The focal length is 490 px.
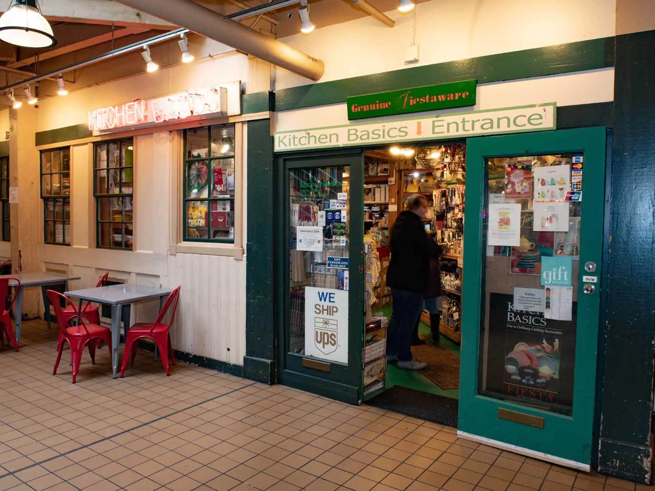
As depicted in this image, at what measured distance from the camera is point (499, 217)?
3.83m

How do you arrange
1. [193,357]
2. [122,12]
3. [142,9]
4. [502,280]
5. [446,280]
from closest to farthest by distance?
[142,9] < [502,280] < [122,12] < [193,357] < [446,280]

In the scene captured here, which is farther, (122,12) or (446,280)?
(446,280)

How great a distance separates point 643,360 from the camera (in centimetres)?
335

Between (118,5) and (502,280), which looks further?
(118,5)

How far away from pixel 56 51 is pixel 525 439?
7.54m

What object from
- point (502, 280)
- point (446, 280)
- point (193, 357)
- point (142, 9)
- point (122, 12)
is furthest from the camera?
point (446, 280)

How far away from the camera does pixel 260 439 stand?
392 cm

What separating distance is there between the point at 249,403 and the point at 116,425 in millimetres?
1163

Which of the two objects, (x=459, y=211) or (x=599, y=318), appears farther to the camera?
(x=459, y=211)

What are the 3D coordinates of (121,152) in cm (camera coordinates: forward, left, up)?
(684, 288, 130)

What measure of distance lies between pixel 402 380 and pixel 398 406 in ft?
2.32

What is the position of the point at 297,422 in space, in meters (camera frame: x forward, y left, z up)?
(4.25, 0.26, -1.52)

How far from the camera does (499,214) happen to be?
3829 mm

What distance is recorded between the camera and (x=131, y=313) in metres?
6.55

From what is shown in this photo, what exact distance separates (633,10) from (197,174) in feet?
14.8

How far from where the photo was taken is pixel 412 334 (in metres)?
6.13

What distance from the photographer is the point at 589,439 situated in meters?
3.47

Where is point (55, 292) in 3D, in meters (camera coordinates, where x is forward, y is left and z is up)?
(5.12, 2.85, -0.50)

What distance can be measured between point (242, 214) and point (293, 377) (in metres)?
1.82

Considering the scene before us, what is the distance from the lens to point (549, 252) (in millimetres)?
3681

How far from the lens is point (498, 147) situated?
3.77 m

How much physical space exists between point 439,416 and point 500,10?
3382mm
